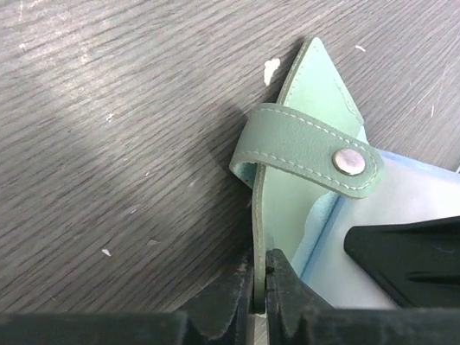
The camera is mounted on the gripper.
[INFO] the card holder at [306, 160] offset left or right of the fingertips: 15 mm to the right
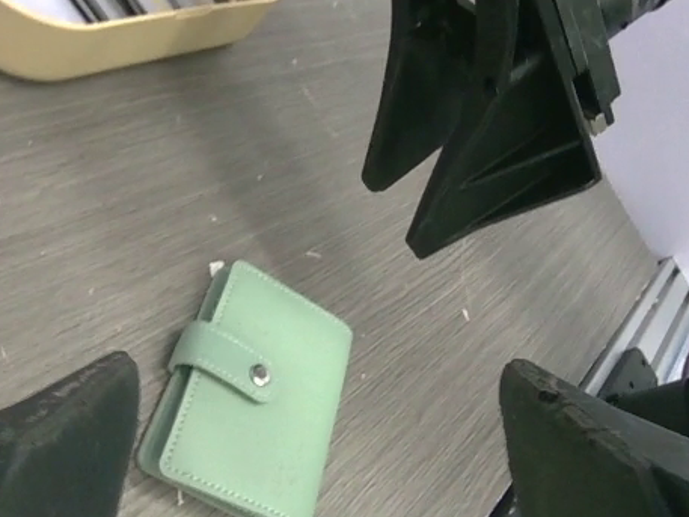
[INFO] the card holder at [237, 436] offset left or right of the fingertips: 34 mm to the left
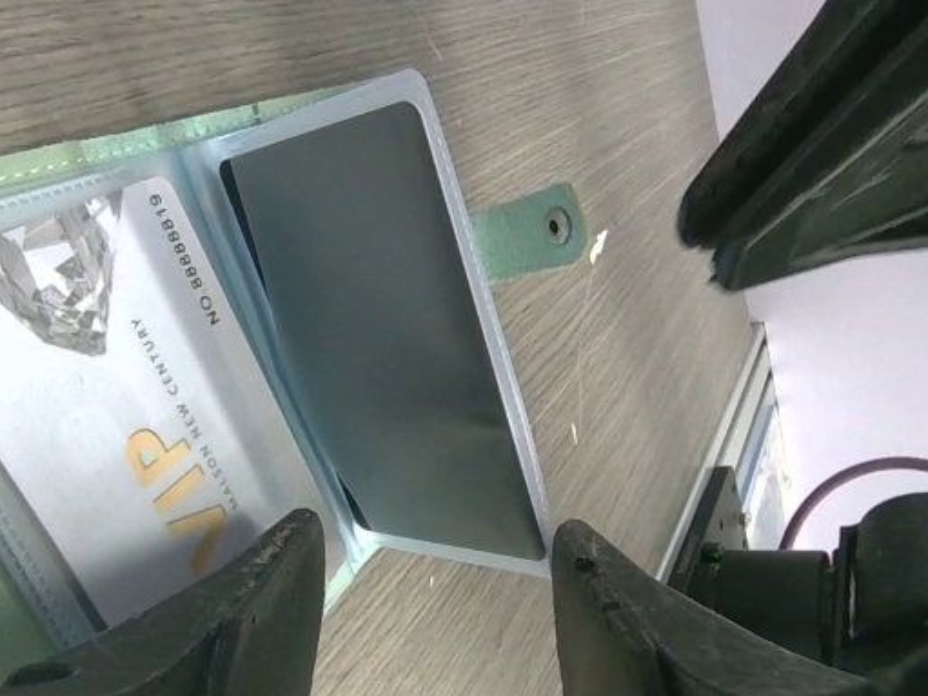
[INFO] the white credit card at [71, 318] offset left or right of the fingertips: 56 mm to the left
